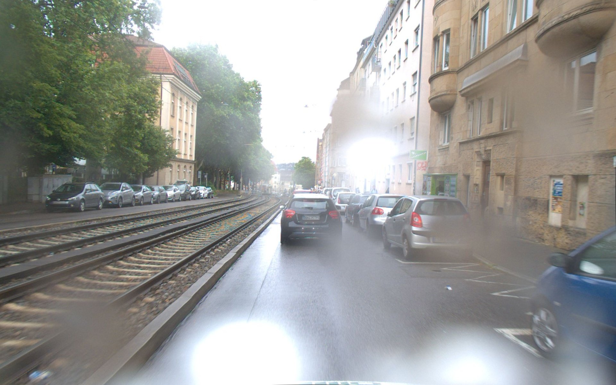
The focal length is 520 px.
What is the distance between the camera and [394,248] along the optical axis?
47.4 feet

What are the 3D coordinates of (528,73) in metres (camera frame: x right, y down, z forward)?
(6.78, -3.47, 16.27)

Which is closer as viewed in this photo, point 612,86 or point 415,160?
point 612,86

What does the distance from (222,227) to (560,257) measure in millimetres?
17381

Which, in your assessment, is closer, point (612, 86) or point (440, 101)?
point (612, 86)

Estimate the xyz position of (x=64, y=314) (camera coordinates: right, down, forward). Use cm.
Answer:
(-305, 147, 637)

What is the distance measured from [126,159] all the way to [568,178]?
37.0 metres

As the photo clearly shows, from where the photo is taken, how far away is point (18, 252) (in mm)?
11462

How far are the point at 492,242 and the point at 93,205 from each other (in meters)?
21.6

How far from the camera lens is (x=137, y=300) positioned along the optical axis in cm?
693

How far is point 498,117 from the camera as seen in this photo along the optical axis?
61.3ft

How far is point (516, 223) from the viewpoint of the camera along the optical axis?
16414mm

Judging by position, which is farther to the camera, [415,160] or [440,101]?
[415,160]

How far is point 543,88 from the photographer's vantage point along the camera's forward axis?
15238 millimetres

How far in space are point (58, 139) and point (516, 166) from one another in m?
20.3

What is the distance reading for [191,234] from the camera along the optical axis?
16.9 meters

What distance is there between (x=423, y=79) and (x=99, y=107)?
60.6 feet

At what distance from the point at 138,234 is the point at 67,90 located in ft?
45.1

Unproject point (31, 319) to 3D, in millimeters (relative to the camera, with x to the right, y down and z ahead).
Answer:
(-3348, 1475, 6154)

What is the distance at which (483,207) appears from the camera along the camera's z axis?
19974mm

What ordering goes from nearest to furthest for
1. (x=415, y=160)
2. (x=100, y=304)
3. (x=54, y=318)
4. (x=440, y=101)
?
(x=54, y=318) → (x=100, y=304) → (x=440, y=101) → (x=415, y=160)

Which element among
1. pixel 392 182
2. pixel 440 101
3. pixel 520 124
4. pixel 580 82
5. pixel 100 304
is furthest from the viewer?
pixel 392 182

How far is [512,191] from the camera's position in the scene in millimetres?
16628
